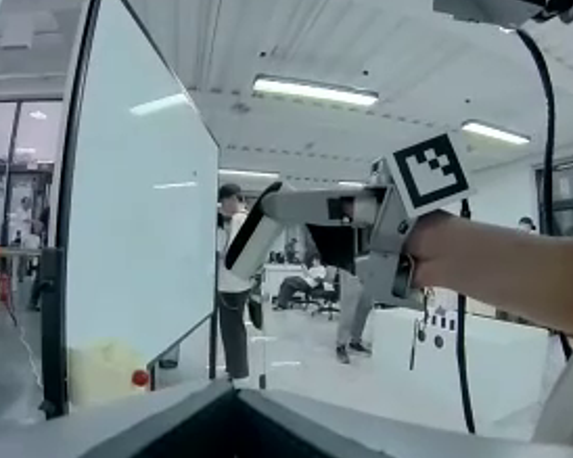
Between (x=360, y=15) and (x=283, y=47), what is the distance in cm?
75.4

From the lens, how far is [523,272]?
0.27 m

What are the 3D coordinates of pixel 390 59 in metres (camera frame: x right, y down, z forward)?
(1.023, -1.601, 2.803)

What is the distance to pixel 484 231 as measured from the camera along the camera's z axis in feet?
0.91

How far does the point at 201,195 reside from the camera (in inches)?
52.26

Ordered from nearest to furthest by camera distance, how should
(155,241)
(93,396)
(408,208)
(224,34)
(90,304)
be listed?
(408,208) → (93,396) → (90,304) → (155,241) → (224,34)

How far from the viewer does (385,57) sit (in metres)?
2.78

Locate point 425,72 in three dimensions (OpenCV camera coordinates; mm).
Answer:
(1450, -1576, 2976)

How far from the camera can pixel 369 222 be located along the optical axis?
0.28 m

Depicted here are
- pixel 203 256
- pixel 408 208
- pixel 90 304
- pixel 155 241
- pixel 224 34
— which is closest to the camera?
pixel 408 208

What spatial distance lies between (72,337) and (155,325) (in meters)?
0.40

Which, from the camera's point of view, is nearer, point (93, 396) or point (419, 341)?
point (93, 396)

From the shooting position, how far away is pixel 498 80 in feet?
9.60

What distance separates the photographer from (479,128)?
3.39 meters

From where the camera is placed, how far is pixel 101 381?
0.43 m

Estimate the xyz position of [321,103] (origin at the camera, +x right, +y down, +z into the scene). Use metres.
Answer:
(0.459, -1.572, 3.846)

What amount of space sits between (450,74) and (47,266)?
3.66 meters

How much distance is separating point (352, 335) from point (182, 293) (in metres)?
2.80

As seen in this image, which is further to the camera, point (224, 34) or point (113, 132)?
point (224, 34)

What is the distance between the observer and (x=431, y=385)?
2.55 meters

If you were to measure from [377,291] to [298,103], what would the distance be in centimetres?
391.8

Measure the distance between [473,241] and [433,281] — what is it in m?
0.05

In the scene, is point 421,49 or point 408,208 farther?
point 421,49
